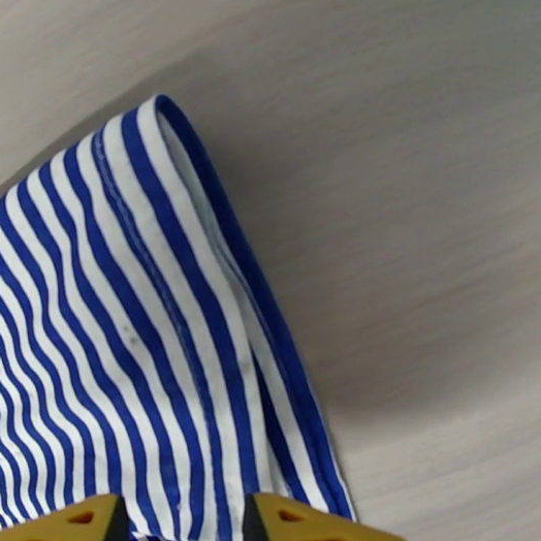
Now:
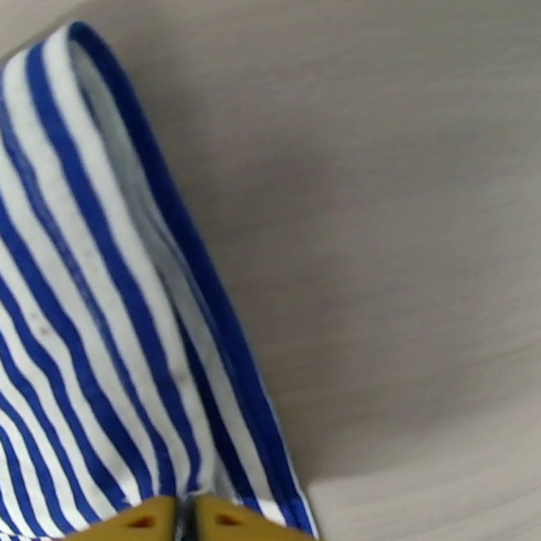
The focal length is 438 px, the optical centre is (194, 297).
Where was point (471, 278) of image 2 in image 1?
[384, 212]
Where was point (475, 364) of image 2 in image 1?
[412, 292]
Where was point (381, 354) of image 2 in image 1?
[316, 290]
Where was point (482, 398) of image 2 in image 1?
[430, 325]
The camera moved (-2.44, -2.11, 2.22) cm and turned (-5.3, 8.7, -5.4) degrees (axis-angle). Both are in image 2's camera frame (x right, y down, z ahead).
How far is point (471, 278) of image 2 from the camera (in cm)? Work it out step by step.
Same point in image 1: (384, 212)
Lens distortion: too large to triangulate
Estimated depth ≈ 7.5 cm
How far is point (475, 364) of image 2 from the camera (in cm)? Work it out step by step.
Same point in image 1: (412, 292)
Lens distortion: too large to triangulate
Estimated depth ≈ 8.0 cm
